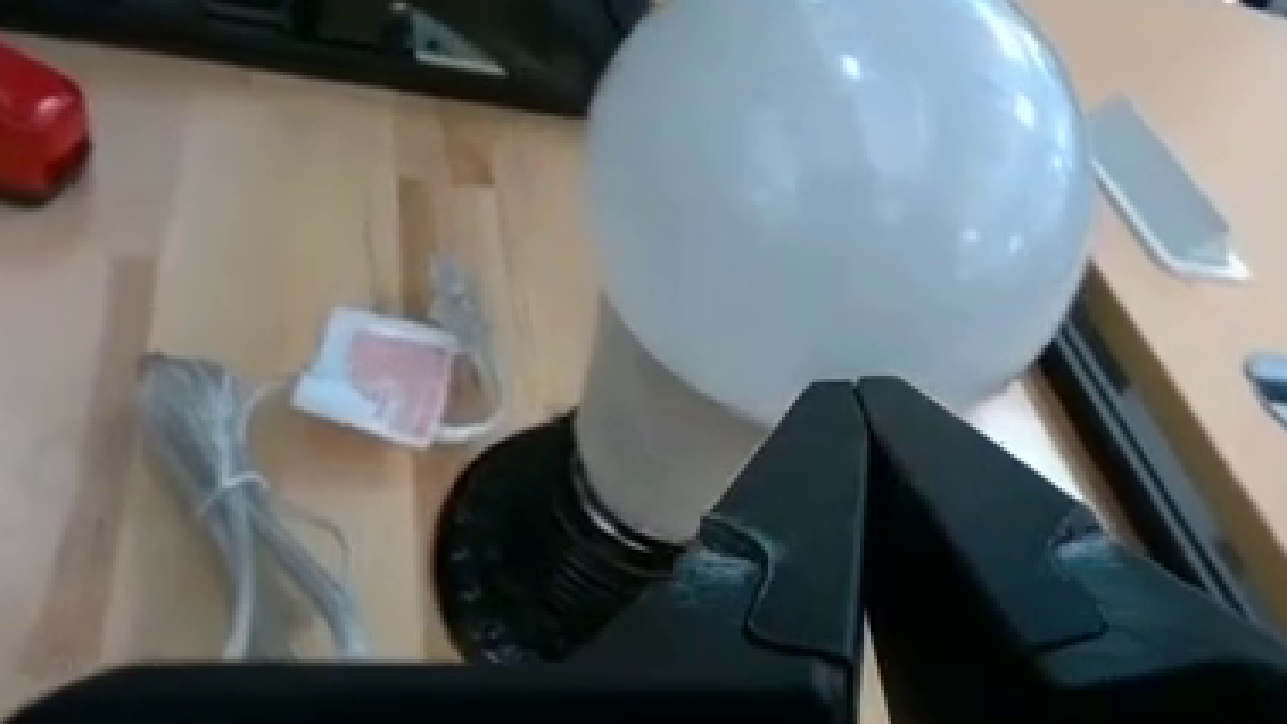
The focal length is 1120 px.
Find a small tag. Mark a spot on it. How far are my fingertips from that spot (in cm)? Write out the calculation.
Where the fingertips would meet: at (886, 417), depth ≈ 10.9 cm
Small tag: at (384, 370), depth ≈ 42.7 cm
Ahead = object depth − fingertip depth = 42.7 − 10.9 = 31.8 cm
Right of the fingertips ≈ -16.2 cm
Down from the fingertips ≈ 3.6 cm
Total distance = √(ahead² + right² + down²) = √(31.8² + (-16.2)² + 3.6²) = 35.9 cm
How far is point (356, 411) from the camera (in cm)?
40.2
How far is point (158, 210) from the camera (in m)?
0.457
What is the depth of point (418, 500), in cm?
40.1
